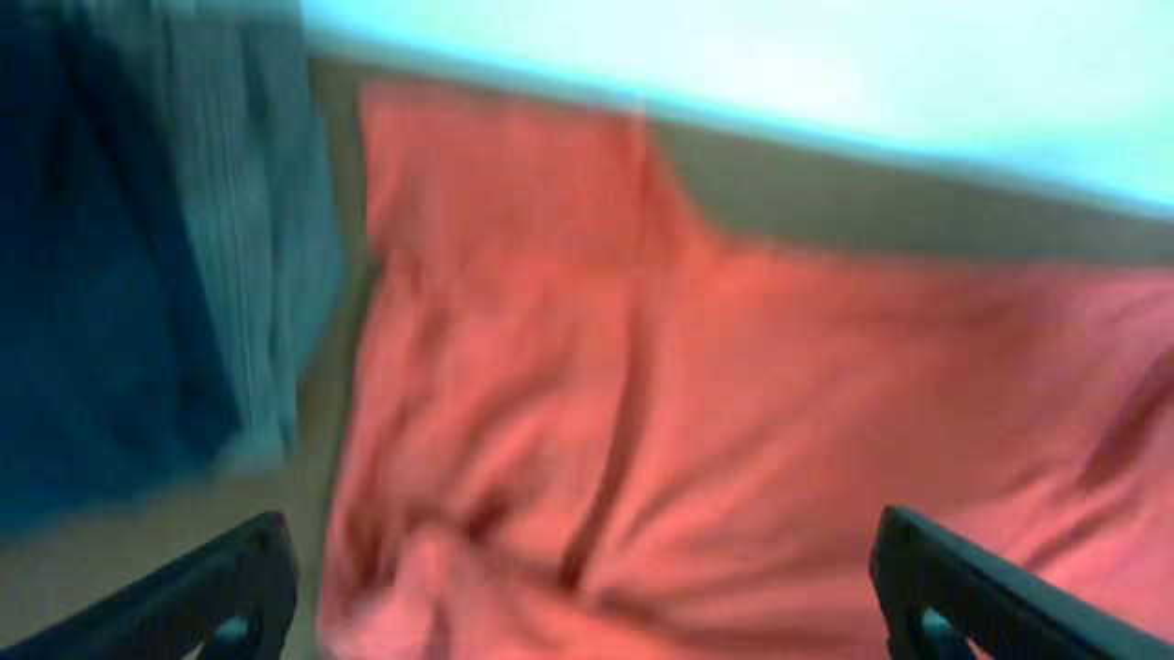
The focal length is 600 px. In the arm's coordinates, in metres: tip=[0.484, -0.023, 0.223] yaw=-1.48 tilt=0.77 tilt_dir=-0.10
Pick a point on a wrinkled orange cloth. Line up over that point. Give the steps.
Wrinkled orange cloth: pixel (663, 395)
Where the gripper would land: (504, 520)
Offset right in the image ≈ 0.088 m
Offset up in the image ≈ 0.071 m
Image right, in the arm's axes = (cos(yaw), sin(yaw)) = (cos(-1.48), sin(-1.48)) = (0.091, -0.996)
Image up, in the arm's axes = (-sin(yaw), cos(yaw)) = (0.996, 0.091)
Move = offset right × image right + offset up × image up = 0.088 × (0.091, -0.996) + 0.071 × (0.996, 0.091) = (0.079, -0.081) m
Goal = tip + move = (0.484, -0.023) + (0.079, -0.081) = (0.563, -0.104) m
Distance to move = √(0.079² + (-0.081)²) = 0.113 m
Lined up before moving (within 0.02 m)? 0.113 ≥ 0.02, so no
